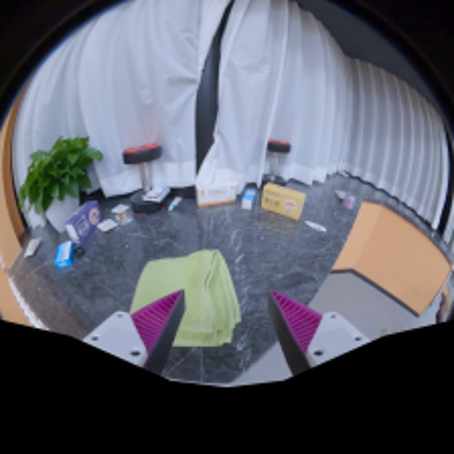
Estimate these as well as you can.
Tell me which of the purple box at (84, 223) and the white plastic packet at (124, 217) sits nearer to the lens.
Closer: the purple box

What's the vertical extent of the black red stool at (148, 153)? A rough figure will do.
I'd say 26 cm.

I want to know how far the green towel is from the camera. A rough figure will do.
Approximately 29 cm.

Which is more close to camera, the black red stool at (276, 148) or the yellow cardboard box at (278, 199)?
The yellow cardboard box, by the look of it.

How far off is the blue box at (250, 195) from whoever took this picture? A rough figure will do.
I'd estimate 75 cm.

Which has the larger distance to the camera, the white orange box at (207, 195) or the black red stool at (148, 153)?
The white orange box, I'd say.

